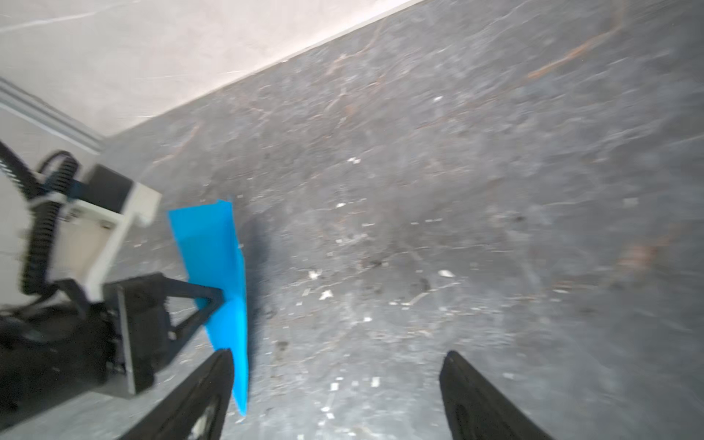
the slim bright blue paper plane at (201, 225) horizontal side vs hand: Left
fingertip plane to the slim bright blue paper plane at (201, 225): 154 mm
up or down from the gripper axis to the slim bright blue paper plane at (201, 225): Down
